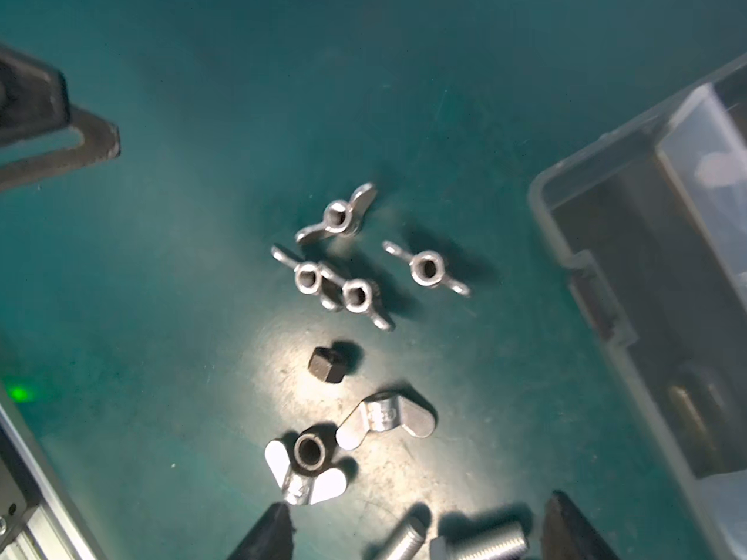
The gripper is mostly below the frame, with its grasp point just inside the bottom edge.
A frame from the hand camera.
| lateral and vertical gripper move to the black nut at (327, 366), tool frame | left: 1.6 in / down: 1.5 in |
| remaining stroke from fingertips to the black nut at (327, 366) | 4.9 in |
